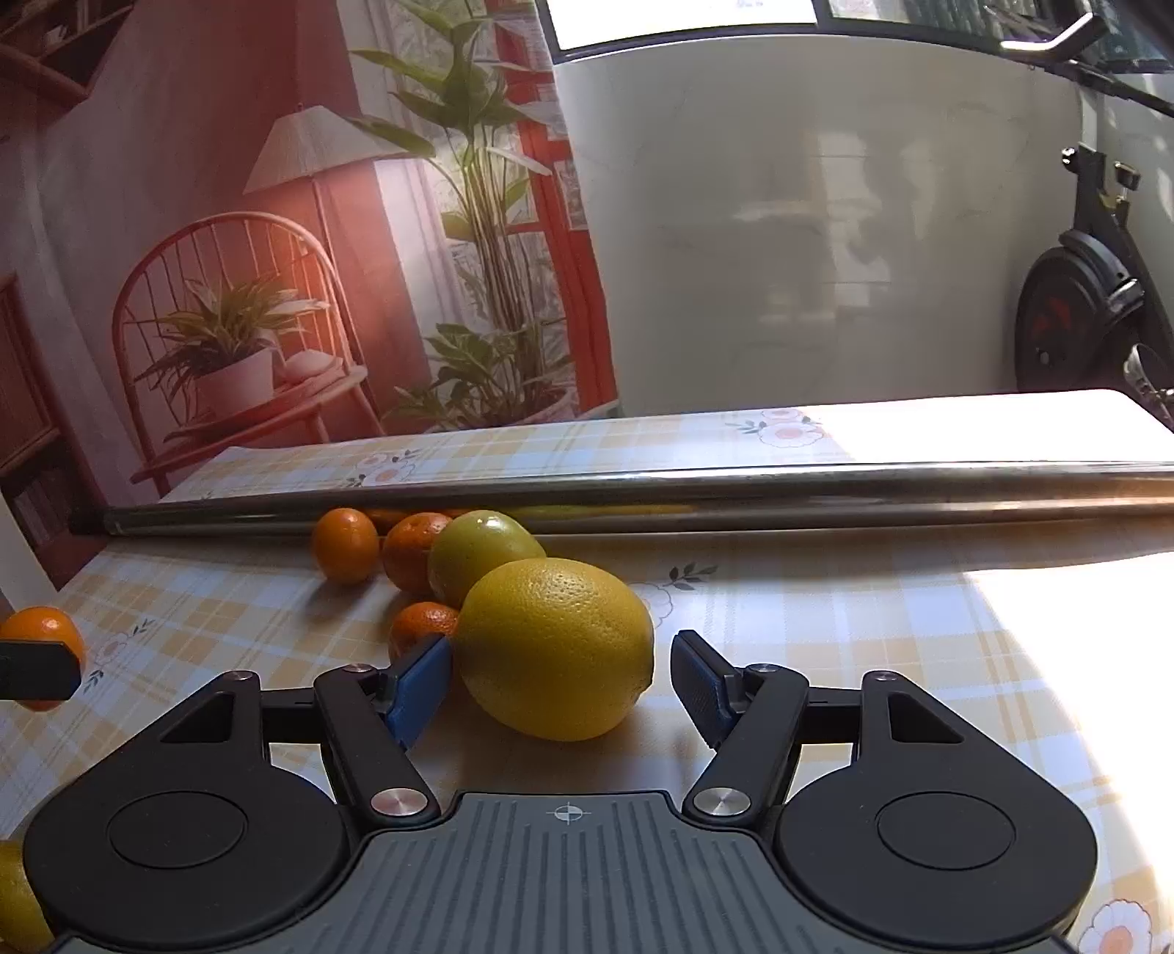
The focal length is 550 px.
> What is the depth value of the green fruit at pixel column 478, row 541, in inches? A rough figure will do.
Around 8 inches.
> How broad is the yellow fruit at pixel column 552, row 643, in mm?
Something like 52 millimeters.
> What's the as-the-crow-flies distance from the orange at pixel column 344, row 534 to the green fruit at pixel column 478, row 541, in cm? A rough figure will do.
roughly 9 centimeters
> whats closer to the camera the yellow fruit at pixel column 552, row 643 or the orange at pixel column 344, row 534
The nearer one is the yellow fruit.
